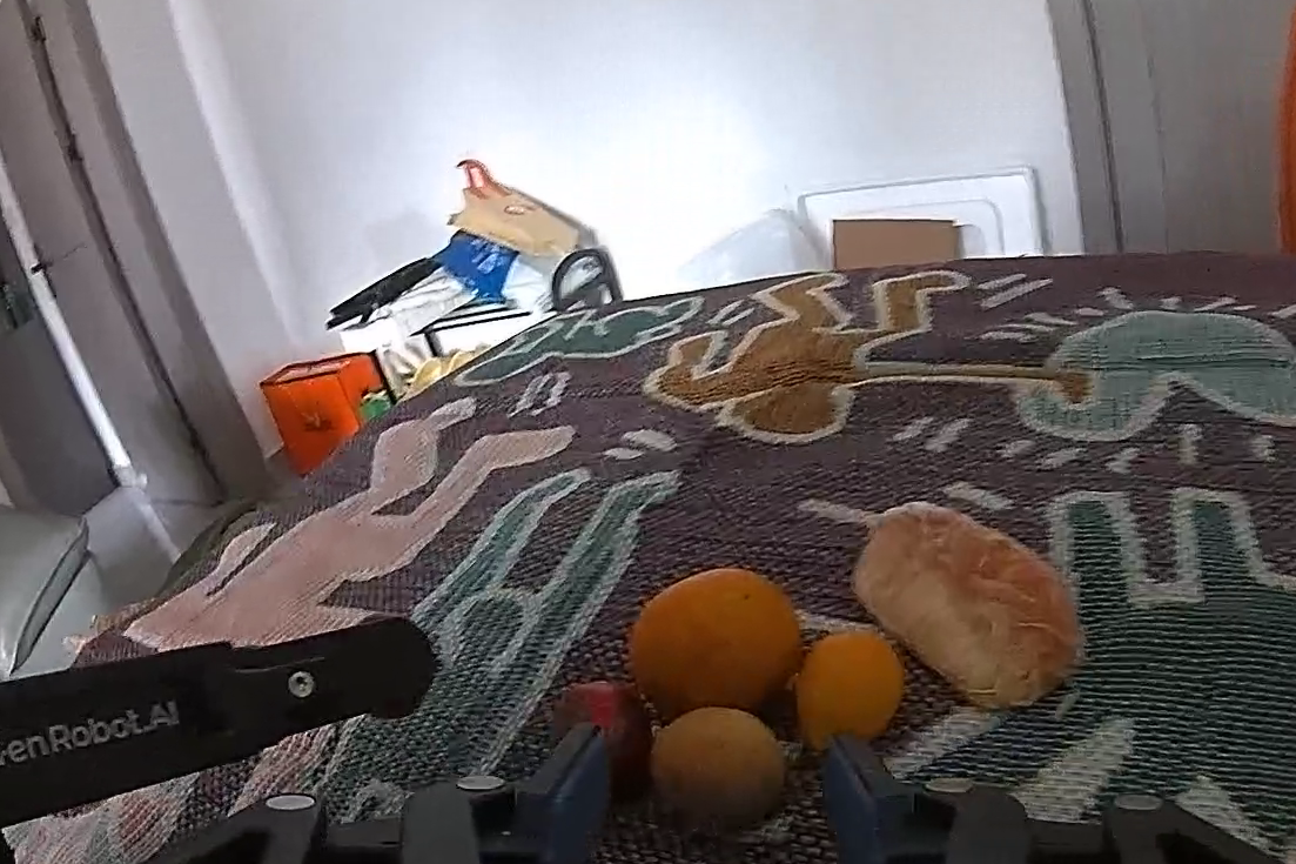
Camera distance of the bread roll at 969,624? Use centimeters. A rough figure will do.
19 centimeters.

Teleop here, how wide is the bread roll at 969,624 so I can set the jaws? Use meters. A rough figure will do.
Probably around 0.04 meters.

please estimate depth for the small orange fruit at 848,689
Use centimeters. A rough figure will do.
Approximately 18 centimeters.

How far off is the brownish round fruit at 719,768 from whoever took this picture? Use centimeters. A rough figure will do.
Roughly 17 centimeters from the viewpoint.

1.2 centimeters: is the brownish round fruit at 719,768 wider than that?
yes

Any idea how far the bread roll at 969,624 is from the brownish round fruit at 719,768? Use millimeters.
I'd say 67 millimeters.

